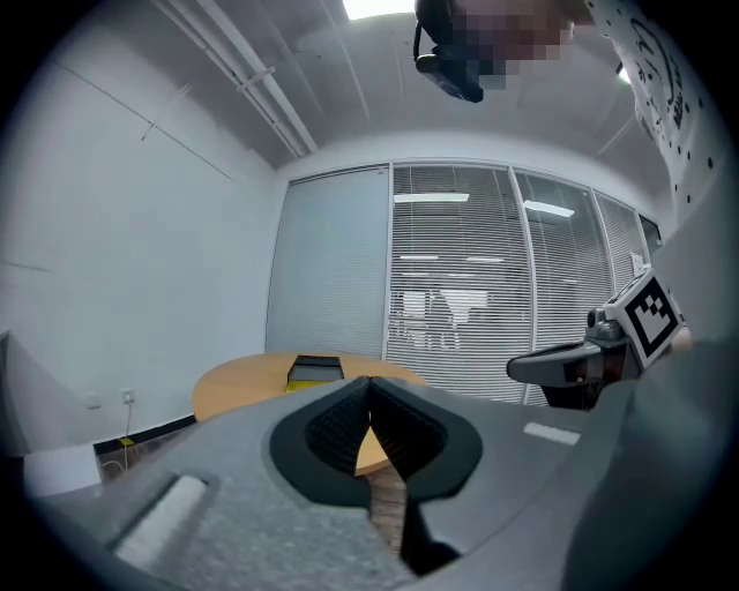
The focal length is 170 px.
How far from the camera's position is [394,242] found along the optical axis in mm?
1354

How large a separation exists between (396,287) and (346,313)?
435mm

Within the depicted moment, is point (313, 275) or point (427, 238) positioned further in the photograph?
point (313, 275)

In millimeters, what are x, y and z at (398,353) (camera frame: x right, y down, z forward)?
(213, 450, 1231)

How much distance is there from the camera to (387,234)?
137.0 centimetres

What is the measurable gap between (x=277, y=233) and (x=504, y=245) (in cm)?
209.3

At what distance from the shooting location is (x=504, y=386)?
102.1 cm

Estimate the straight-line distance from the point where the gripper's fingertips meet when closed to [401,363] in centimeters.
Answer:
121.9

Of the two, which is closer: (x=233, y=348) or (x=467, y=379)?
(x=467, y=379)

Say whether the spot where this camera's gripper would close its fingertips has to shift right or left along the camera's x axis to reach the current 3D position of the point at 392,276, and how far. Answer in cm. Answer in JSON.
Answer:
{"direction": "right", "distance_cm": 16.1}

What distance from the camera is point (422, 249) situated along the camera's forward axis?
4.265ft

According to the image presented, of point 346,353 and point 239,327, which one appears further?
point 239,327

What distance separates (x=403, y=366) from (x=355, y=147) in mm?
2227

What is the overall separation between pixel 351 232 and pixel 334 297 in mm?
574

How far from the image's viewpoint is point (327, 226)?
4.982 feet

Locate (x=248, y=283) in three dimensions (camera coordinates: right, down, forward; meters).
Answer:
(-1.224, -0.094, 1.559)

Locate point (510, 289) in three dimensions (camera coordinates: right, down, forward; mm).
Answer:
(1066, -26, 1110)

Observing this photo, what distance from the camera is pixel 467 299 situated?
1.178 meters

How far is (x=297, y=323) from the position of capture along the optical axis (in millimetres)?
1450

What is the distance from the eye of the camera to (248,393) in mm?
483

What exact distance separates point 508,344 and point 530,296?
0.415m

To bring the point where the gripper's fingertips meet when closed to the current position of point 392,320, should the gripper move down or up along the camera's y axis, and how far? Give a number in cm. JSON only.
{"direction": "down", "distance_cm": 15.2}

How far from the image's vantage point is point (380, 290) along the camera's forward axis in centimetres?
132.5

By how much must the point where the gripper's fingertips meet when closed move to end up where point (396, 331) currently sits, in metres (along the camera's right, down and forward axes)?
(0.189, 0.236, 1.147)

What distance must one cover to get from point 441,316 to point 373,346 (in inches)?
21.62
